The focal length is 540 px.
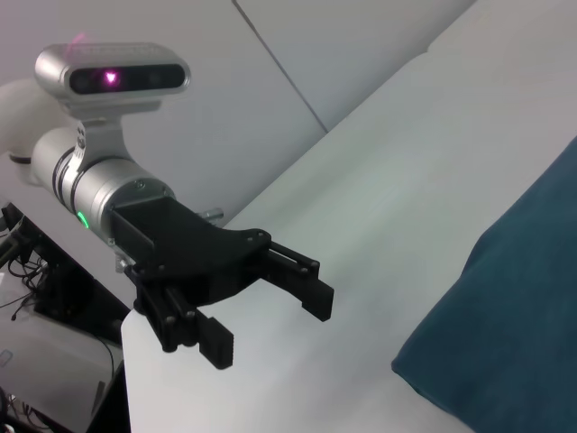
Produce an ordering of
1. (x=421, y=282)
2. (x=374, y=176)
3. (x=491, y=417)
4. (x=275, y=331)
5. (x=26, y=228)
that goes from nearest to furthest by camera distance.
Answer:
(x=491, y=417), (x=421, y=282), (x=275, y=331), (x=374, y=176), (x=26, y=228)

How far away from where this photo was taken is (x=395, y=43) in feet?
2.77

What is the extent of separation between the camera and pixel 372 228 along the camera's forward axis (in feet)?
1.76

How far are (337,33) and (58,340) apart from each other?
1.35 m

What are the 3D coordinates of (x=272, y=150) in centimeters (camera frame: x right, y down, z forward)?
(-3.3, -10.5, 84.2)

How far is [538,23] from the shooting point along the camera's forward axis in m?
0.64

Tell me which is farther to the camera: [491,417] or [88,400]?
[88,400]

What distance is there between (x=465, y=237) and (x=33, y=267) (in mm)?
1496

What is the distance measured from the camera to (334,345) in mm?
444

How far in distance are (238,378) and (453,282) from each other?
215mm

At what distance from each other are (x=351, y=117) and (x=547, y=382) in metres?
0.57

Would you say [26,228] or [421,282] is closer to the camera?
[421,282]

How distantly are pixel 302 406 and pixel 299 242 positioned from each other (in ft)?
0.76

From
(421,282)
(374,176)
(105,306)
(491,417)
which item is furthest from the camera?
(105,306)

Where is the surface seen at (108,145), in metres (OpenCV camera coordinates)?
(-0.130, -0.051, 0.384)

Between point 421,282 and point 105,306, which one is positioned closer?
point 421,282

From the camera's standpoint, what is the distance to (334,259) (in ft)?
1.78

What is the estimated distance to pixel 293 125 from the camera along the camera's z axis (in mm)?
840

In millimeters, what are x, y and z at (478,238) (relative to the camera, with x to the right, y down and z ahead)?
(142, 16, 425)

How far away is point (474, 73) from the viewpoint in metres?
0.65

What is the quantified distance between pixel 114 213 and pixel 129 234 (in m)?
0.03

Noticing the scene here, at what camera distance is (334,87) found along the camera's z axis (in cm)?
83.9

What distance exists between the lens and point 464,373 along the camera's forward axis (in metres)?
0.33
